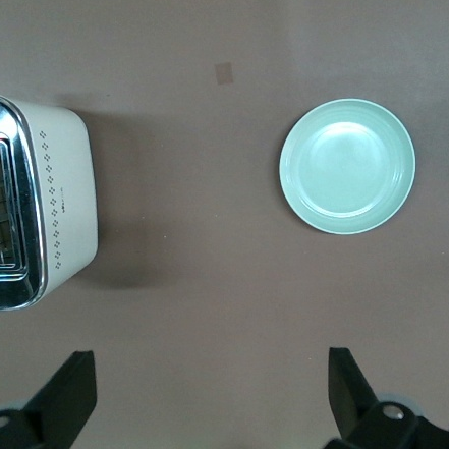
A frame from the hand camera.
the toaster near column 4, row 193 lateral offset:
10.7 in to the left
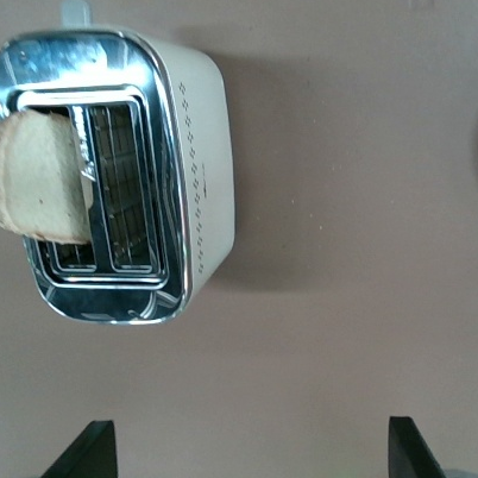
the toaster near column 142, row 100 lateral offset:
3.9 in to the left
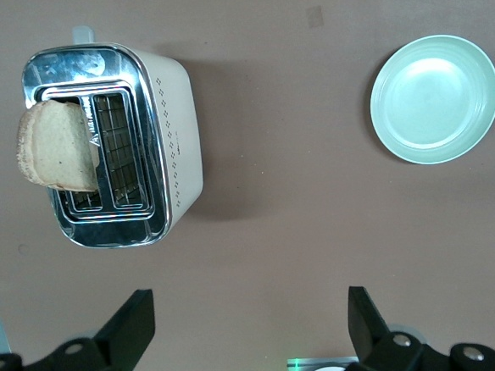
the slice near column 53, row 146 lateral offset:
9.2 in to the left
